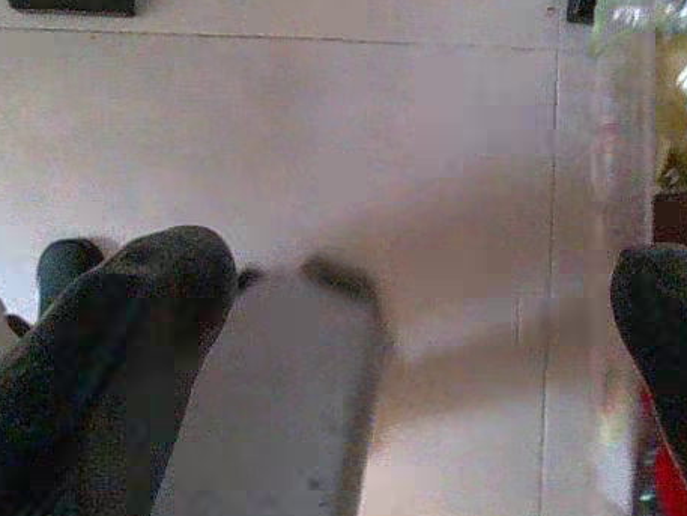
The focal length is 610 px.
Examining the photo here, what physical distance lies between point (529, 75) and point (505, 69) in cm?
2.5

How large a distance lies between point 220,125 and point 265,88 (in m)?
0.057

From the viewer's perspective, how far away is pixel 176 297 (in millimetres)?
82

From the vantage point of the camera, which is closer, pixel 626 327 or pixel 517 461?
pixel 626 327

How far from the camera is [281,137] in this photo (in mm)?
589

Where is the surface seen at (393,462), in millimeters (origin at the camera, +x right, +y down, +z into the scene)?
(50, 203, 616)

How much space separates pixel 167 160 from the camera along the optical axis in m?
0.590

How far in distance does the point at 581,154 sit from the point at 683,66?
12.2 centimetres

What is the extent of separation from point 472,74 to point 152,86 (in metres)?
0.313

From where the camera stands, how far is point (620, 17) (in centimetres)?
53.2

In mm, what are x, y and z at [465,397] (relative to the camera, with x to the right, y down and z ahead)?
(123, 140, 614)

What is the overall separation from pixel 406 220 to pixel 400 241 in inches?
0.85

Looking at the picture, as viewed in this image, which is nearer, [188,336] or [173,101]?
[188,336]

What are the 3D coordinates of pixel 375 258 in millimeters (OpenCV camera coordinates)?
(32, -1, 602)

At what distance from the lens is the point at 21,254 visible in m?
0.598

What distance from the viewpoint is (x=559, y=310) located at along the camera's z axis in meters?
0.599

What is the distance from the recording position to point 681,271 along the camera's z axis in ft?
0.277

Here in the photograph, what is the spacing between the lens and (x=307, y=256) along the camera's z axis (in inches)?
23.61

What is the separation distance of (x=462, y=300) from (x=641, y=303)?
0.520 metres

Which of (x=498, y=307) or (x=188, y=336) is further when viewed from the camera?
(x=498, y=307)

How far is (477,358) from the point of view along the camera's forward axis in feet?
2.008
